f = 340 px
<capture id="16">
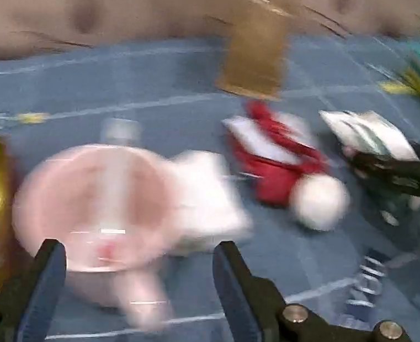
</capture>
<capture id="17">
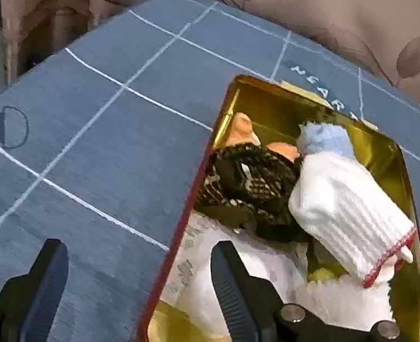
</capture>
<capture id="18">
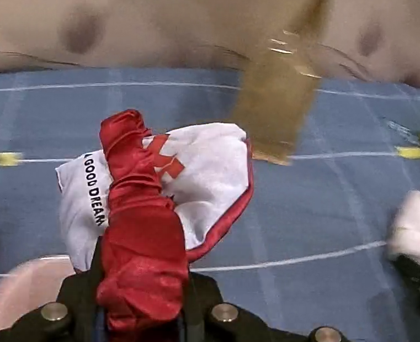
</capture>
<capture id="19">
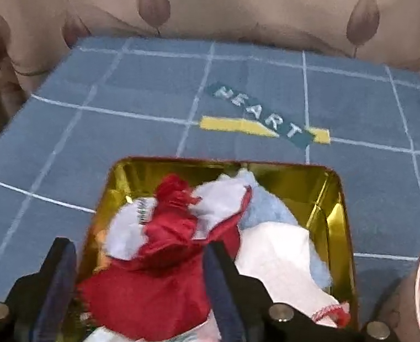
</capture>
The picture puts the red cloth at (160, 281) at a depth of 0.155 meters.
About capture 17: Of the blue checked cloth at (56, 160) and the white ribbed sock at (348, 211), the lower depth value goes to the white ribbed sock.
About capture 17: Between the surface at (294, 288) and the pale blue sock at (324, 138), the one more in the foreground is the surface at (294, 288).
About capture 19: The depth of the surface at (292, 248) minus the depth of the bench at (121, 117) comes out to -0.161 meters.
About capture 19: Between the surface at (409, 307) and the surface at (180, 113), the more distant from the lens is the surface at (180, 113).
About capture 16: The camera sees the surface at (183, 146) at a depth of 0.343 meters.
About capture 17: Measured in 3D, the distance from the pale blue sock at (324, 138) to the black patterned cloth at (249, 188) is 0.083 meters.
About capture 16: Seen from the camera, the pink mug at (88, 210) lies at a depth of 0.233 meters.
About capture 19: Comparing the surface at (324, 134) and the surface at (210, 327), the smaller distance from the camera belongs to the surface at (210, 327).
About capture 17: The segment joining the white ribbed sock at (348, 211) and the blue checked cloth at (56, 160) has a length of 0.205 meters.
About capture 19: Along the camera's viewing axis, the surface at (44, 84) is 0.389 meters out.
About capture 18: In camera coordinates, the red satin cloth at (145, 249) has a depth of 0.090 meters.
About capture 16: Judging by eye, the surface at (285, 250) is 0.271 meters from the camera.
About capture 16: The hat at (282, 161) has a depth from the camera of 0.302 meters.
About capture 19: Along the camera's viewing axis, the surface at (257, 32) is 0.440 meters out.
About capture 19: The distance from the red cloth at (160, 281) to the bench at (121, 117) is 0.247 meters.
